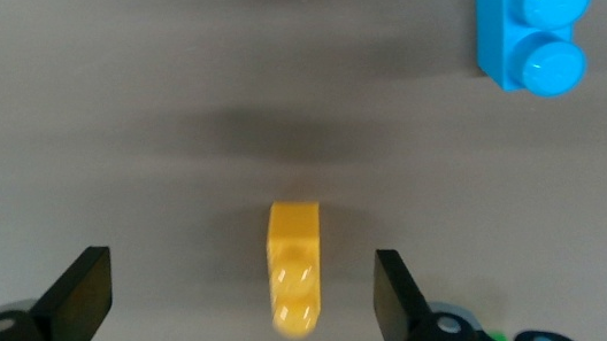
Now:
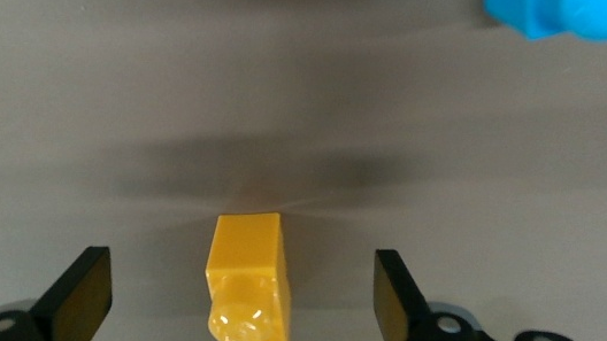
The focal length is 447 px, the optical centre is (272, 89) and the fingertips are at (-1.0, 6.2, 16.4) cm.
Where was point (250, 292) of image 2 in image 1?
[300, 256]
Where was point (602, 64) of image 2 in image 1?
[558, 108]
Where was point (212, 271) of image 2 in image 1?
[271, 240]
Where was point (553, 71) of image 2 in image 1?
[523, 110]
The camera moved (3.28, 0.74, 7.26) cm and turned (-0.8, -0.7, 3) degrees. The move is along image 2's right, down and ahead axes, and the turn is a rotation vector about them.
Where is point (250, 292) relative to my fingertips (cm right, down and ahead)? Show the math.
In image 1: (300, 256)
Lens distortion: small
Without the rotation = (300, 256) rotated by (0.8, 0.7, -3) degrees = (314, 247)
Disparity in x = 314 - 250 = 64 px
Pixels from centre = 314 - 272 = 42 px
Depth = (focal length * move right - pixels from centre * move ahead) / disparity = (447 * 3.28 - 42 * 7.26) / 64 = (1466.16 - 304.92) / 64 = 1161.24 / 64 = 18.1 cm
Right of the camera = (x - centre x) * depth / focal length = (250 - 272) * 18.1 / 447 = -0.9 cm
Down from the camera = (y - centre y) * depth / focal length = (292 - 89) * 18.1 / 447 = 8.2 cm
From the fingertips = (right, down, depth) - fingertips = (-0.9, 8.2, 18.1) - (-1.0, 6.2, 16.4) = (0.1, 2.0, 1.7) cm
Between the fingers? no
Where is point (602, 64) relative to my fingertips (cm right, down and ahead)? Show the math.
In image 1: (558, 108)
Lens distortion: small
Without the rotation = (558, 108) rotated by (0.8, 0.7, -3) degrees = (566, 87)
Disparity in x = 566 - 602 = -36 px
Pixels from centre = 566 - 272 = 294 px
Depth = (focal length * move right - pixels from centre * move ahead) / disparity = (447 * 3.28 - 294 * 7.26) / (-36) = (1466.16 - 2134.44) / (-36) = -668.28 / (-36) = 18.6 cm
Right of the camera ~ 13.9 cm
Down from the camera ~ -1.0 cm
From the fingertips = (right, down, depth) - fingertips = (13.9, -1.0, 18.6) - (-1.0, 6.2, 16.4) = (14.9, -7.2, 2.2) cm
Between the fingers? no
